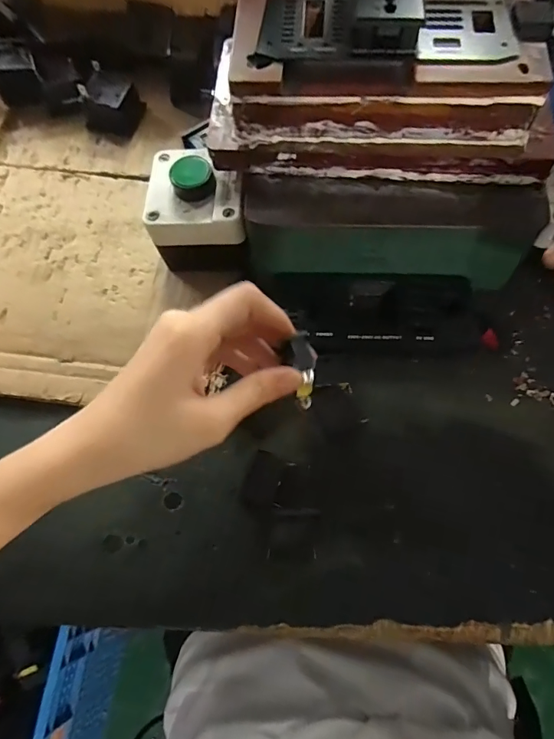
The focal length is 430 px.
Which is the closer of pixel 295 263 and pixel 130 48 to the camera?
pixel 295 263

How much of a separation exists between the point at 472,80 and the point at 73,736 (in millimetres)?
998

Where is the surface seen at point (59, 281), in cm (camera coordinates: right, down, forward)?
(-16.5, -6.5, 34.7)

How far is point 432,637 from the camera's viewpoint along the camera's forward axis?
0.235m

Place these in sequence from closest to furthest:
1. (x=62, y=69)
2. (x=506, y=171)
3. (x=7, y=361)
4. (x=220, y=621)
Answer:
(x=220, y=621) < (x=506, y=171) < (x=7, y=361) < (x=62, y=69)

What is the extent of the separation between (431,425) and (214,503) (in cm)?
15.6

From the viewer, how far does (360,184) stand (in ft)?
0.950

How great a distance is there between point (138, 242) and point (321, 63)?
185mm

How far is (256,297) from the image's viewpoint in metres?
0.220

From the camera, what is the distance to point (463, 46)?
25.2 centimetres

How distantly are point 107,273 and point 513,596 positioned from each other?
14.24 inches

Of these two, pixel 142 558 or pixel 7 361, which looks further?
pixel 7 361

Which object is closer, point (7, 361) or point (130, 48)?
point (7, 361)

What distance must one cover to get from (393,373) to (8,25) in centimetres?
43.0

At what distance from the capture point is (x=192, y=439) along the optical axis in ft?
0.680

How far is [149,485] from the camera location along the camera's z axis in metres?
0.286

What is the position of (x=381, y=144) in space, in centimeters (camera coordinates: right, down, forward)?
(6.5, -13.8, 27.5)

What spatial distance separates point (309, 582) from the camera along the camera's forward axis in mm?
258

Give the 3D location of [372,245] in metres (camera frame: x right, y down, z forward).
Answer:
(0.066, -0.083, 0.297)

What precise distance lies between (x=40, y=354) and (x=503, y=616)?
35.7 cm

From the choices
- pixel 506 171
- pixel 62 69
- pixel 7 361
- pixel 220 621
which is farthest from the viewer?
pixel 62 69

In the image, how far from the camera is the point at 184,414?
204mm

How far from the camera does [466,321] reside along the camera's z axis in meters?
0.306
